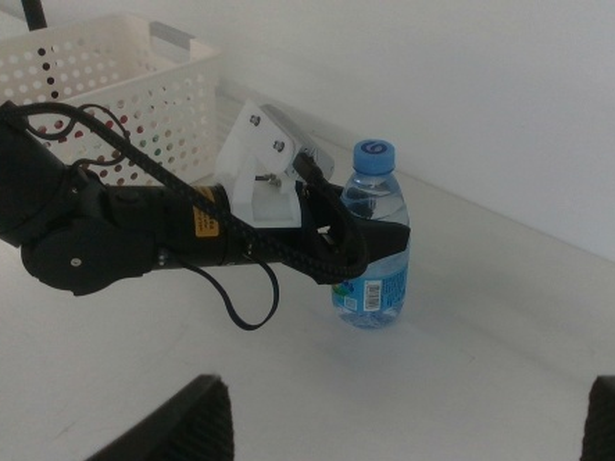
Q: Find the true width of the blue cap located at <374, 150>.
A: 3.0 cm
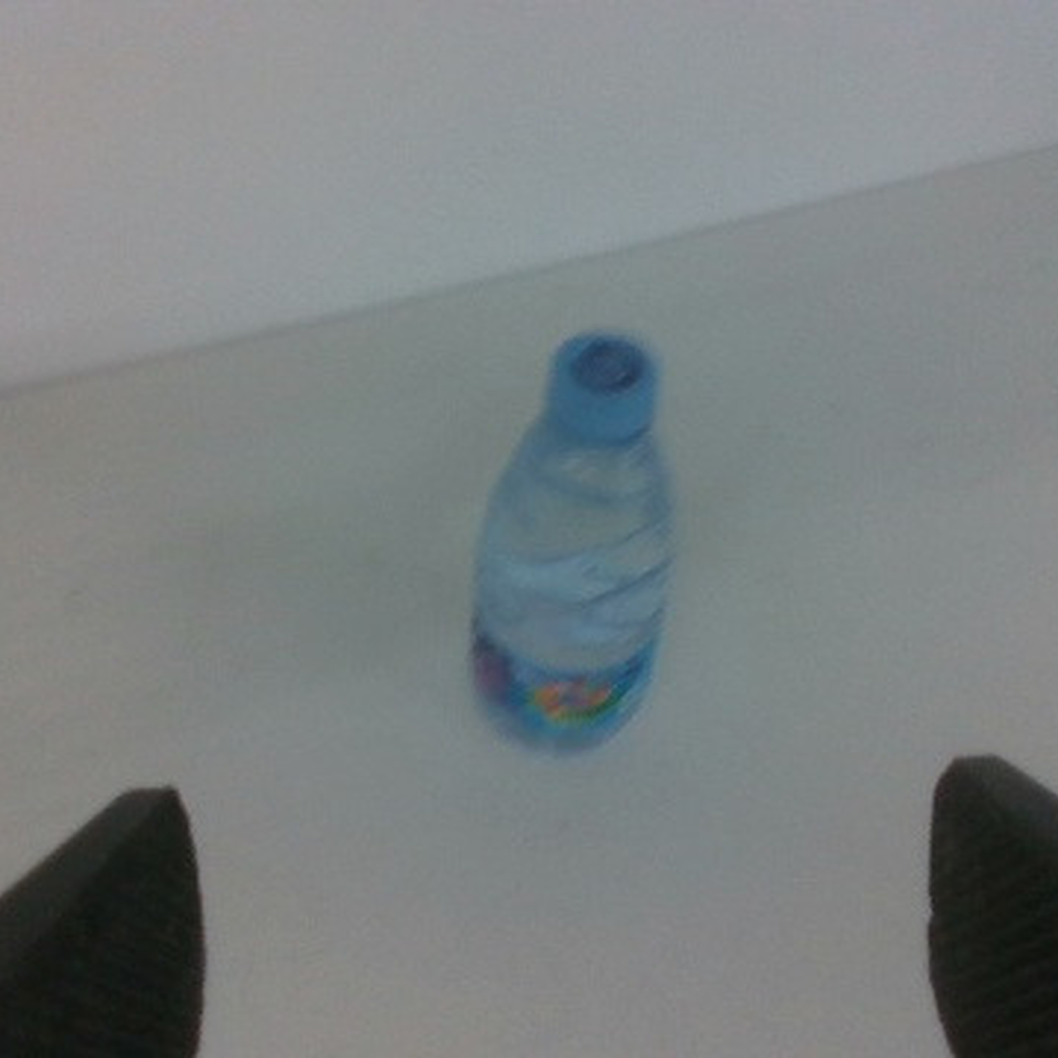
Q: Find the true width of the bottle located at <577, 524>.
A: 5.9 cm
